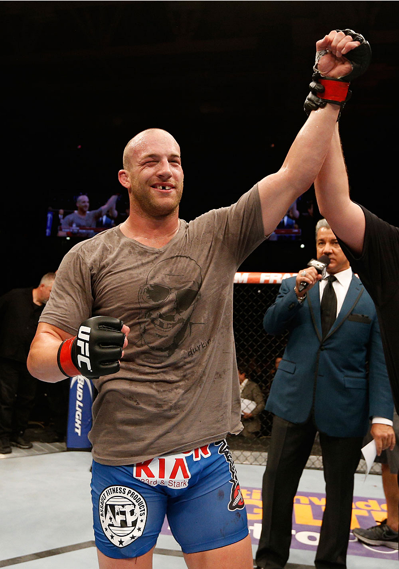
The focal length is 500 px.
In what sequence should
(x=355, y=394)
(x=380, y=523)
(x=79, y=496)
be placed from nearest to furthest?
(x=355, y=394) < (x=380, y=523) < (x=79, y=496)

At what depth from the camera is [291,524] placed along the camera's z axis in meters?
2.31

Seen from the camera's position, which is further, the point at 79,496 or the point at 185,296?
the point at 79,496

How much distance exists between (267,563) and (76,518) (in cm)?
123

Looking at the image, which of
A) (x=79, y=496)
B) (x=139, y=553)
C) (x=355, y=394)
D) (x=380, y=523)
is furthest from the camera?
(x=79, y=496)

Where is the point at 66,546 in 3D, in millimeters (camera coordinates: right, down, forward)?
(-679, 1333, 2551)

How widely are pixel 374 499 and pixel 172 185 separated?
2.84 metres

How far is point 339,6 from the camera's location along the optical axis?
204 inches

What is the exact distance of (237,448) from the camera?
4535mm

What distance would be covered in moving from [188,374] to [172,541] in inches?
67.7

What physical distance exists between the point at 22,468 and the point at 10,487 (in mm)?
431

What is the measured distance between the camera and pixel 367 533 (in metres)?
2.73

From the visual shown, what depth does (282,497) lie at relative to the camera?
7.55 feet

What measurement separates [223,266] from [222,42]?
5.29 metres

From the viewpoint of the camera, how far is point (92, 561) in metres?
2.40

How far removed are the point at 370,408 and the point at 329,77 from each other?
1.50 meters

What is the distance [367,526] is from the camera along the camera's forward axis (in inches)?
114

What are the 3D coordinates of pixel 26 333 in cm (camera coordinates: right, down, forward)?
(-157, 45, 455)

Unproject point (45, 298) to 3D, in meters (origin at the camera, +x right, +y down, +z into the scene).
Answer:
(-1.41, 0.13, 4.59)

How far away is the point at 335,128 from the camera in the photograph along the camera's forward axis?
4.35 feet

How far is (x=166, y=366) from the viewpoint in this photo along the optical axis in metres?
1.35

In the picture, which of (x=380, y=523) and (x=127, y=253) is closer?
(x=127, y=253)
